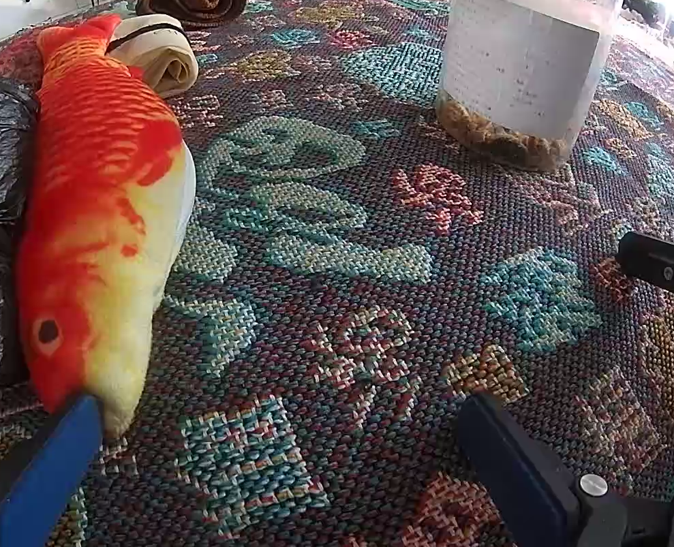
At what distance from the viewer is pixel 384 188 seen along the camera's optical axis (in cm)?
17.7

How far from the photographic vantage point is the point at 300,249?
15.1 centimetres

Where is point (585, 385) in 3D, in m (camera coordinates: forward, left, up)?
(0.123, -0.087, -0.037)

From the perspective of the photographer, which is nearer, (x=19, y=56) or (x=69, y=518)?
(x=69, y=518)

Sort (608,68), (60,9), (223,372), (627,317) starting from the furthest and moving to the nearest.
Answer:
(60,9)
(608,68)
(627,317)
(223,372)

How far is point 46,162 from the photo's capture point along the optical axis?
0.116 m

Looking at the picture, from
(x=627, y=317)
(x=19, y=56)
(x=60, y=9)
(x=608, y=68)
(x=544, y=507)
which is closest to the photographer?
(x=544, y=507)

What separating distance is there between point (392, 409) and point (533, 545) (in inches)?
2.28

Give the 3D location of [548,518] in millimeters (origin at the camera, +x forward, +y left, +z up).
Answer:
(65, -44, -48)

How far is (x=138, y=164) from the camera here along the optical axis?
12.4 centimetres

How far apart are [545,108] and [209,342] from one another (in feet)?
0.562

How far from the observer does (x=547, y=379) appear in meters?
0.124

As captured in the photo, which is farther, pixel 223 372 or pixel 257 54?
pixel 257 54

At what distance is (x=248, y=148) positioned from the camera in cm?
18.9

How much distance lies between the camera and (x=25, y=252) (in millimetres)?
105

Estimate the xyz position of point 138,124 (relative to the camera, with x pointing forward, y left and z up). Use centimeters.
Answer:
(13.3, 7.1, 5.5)

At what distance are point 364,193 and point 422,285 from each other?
0.166 ft

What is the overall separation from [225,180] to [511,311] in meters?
0.126

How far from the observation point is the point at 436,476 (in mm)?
104

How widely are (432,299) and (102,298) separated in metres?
0.104

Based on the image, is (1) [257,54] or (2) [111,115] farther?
(1) [257,54]

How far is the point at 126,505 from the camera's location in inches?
3.56

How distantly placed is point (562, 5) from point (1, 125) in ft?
0.697
